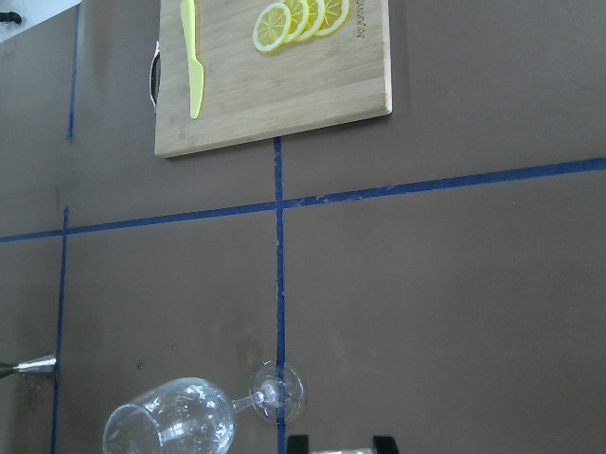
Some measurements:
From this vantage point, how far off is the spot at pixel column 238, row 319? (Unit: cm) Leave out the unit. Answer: 52.3
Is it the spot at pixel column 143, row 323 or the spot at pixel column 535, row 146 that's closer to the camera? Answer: spot at pixel column 535, row 146
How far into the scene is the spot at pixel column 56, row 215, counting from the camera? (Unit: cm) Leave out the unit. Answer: 71.6
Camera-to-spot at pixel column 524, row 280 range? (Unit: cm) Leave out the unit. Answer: 38.6
